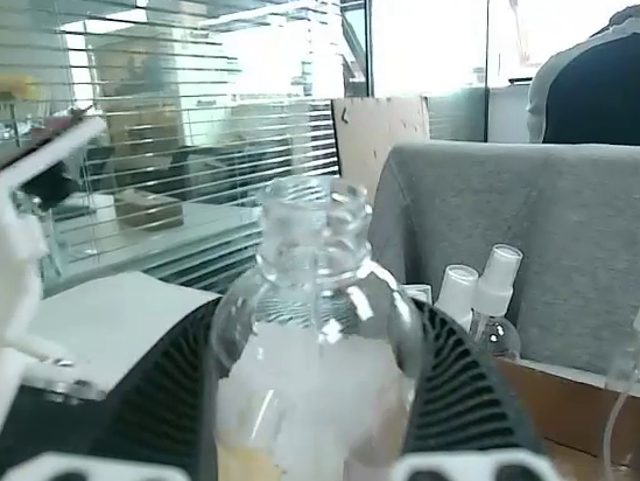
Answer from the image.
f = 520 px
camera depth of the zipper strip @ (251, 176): not in this picture
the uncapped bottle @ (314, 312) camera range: 10.3 cm
